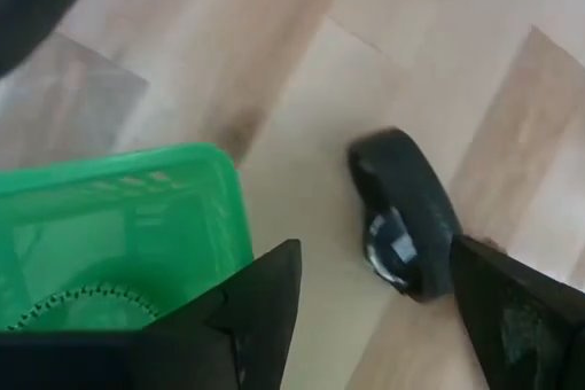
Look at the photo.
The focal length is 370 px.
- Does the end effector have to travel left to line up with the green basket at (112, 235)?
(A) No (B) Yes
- (B) Yes
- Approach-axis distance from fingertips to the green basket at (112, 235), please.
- 24 millimeters.
